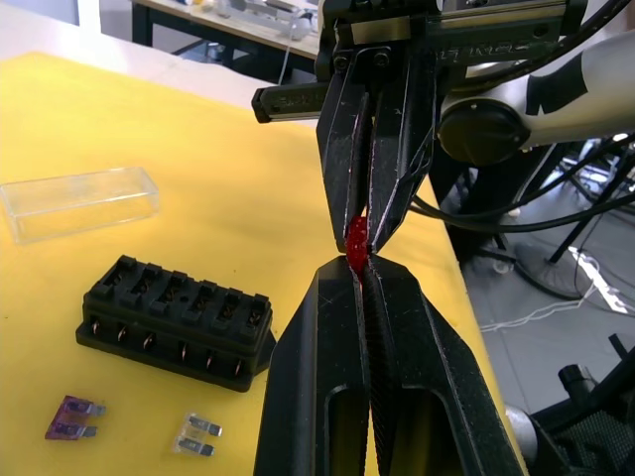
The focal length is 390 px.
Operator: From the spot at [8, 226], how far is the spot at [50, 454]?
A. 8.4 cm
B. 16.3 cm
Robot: B
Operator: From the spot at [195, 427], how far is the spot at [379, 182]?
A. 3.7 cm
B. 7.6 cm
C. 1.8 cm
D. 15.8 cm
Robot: D
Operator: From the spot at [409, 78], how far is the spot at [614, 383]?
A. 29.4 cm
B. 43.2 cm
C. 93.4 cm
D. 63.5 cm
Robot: D
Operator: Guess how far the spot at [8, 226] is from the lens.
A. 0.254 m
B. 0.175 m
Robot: A
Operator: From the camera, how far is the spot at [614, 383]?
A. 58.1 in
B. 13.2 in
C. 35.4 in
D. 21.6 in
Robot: D
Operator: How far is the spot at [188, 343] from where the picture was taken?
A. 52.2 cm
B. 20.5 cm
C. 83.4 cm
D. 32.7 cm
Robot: B
